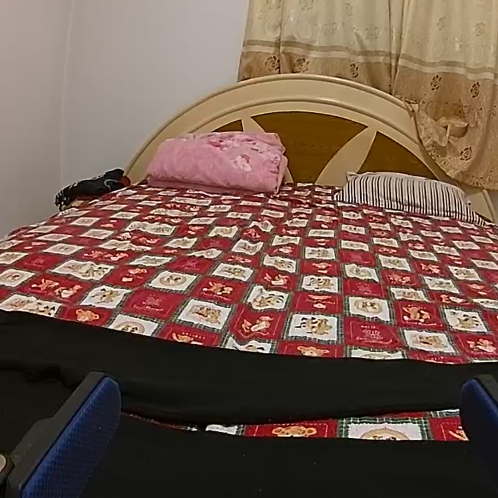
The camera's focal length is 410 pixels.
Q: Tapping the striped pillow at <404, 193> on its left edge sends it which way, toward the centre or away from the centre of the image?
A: away from the centre
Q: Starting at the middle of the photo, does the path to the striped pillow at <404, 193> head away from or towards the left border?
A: away from
